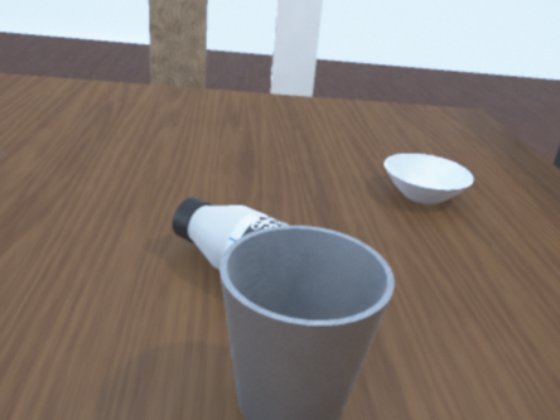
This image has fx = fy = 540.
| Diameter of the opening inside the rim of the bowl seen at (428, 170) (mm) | 80 mm |
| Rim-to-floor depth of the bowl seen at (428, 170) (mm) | 19 mm |
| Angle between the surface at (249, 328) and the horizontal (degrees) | 81 degrees |
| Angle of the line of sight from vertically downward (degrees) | 62 degrees |
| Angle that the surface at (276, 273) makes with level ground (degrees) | 81 degrees |
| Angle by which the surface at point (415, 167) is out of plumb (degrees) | 41 degrees |
